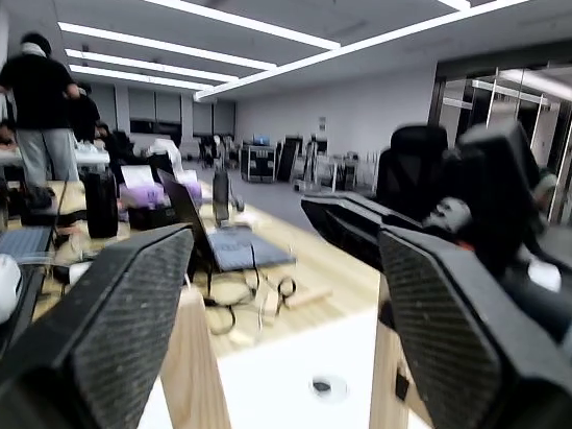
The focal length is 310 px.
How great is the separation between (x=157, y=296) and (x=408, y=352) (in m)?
0.063

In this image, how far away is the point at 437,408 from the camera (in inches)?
2.54

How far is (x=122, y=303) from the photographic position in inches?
2.47

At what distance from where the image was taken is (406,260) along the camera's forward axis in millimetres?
78

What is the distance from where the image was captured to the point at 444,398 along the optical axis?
62 mm

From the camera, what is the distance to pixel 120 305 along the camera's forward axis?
0.203 feet

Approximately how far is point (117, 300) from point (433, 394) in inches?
2.68

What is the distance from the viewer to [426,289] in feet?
0.226

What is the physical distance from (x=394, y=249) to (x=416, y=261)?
1.2 cm

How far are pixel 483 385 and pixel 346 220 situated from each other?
127mm

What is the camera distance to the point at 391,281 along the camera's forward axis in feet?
0.291

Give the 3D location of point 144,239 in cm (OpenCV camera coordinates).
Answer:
(-3.5, 0.6, 7.9)

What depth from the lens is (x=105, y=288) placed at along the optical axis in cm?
6.1

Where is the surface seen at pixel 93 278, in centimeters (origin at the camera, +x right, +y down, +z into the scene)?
(-3.9, 1.3, 6.4)

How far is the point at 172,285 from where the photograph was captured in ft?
0.277

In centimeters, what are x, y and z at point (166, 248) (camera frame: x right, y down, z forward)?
(-3.1, 0.9, 8.1)

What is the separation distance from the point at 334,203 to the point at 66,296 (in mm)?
141

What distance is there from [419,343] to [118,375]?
2.55 inches
